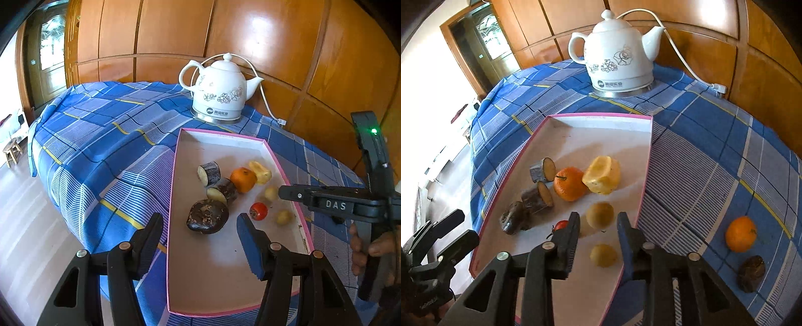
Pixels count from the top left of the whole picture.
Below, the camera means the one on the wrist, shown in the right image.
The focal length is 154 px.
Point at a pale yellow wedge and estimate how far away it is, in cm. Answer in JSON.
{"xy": [603, 178], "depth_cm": 15.4}
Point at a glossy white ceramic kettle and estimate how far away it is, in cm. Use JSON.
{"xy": [616, 55], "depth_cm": 22.0}
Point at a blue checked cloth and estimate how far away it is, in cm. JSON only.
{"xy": [714, 156], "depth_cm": 17.8}
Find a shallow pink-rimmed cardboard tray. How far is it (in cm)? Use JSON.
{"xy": [601, 118], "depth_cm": 23.1}
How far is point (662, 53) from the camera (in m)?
0.303
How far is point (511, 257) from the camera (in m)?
0.063
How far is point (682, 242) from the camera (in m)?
0.137
